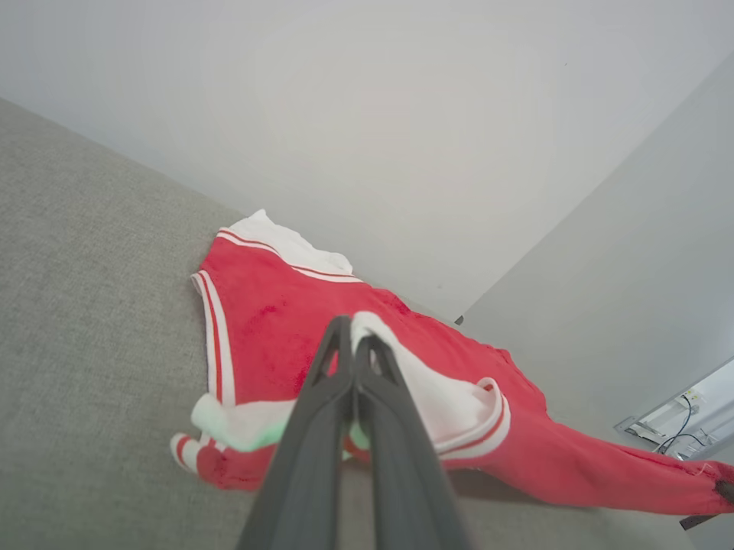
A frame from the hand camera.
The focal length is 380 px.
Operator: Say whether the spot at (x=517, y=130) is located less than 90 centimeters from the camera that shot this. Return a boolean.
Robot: True
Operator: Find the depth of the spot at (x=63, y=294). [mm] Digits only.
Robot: 202
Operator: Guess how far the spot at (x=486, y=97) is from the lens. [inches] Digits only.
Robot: 22.6
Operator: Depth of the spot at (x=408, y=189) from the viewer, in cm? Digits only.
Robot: 64.7
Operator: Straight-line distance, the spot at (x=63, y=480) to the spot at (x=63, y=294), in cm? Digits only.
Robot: 10.3
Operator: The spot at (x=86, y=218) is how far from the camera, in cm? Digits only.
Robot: 25.4
